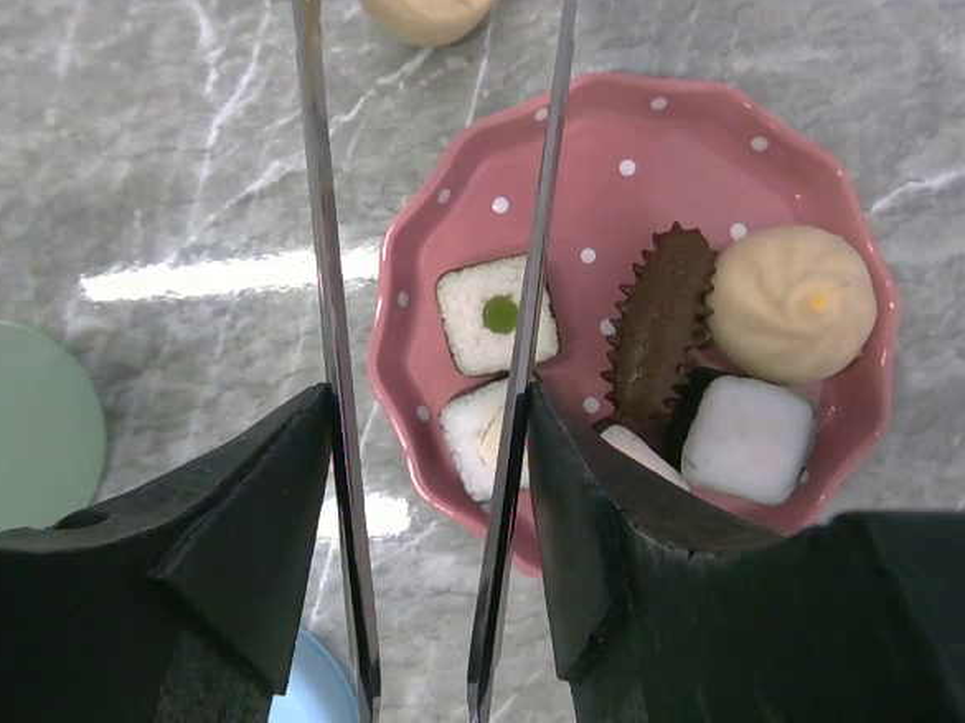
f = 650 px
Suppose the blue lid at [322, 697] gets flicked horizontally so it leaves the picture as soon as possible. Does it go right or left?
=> left
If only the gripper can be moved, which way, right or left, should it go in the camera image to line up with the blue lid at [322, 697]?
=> left
